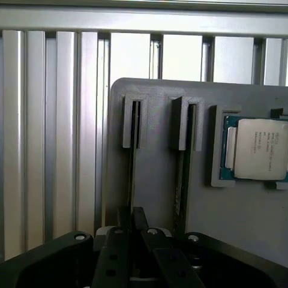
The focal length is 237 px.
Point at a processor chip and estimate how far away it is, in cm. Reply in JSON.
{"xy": [258, 147], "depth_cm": 16.2}
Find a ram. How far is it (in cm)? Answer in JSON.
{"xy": [132, 162], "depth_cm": 16.8}
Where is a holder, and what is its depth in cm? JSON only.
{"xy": [160, 180], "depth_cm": 17.6}
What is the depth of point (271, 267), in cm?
8.0
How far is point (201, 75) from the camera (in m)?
0.181
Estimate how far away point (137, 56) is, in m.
0.178
